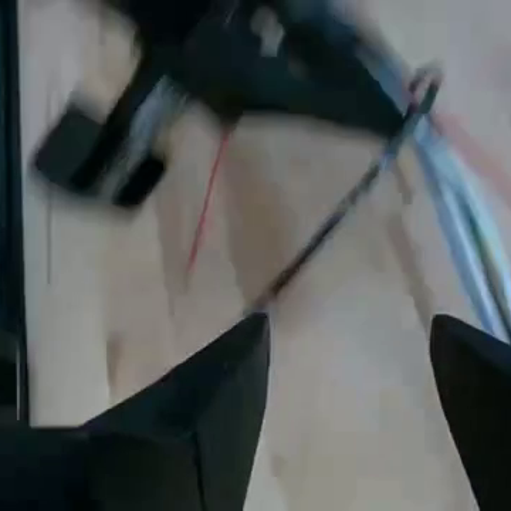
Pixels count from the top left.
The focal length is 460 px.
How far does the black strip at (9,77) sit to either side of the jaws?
26.2 cm to the left
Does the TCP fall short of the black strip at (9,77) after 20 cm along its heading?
yes
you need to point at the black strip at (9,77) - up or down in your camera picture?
up
